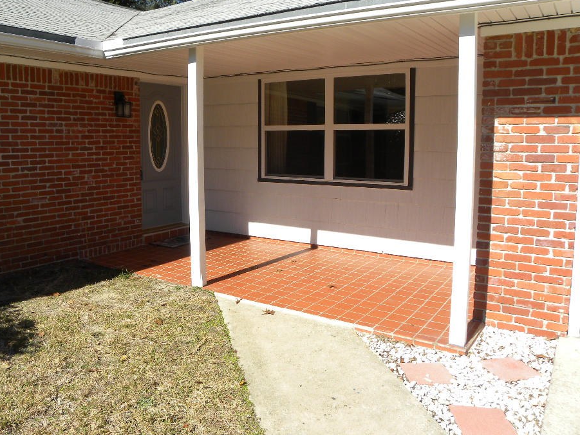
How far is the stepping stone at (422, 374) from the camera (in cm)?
315.2
